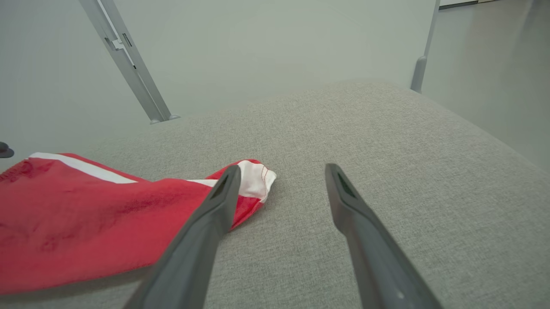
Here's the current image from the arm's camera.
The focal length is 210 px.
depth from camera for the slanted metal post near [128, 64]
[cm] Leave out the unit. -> 62.0
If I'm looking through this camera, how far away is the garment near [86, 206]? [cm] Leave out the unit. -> 17.3
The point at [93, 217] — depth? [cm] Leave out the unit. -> 17.3
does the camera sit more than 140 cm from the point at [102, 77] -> no
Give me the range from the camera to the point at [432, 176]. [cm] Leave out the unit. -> 21.0
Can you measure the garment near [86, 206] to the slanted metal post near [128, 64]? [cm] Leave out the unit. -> 61.4
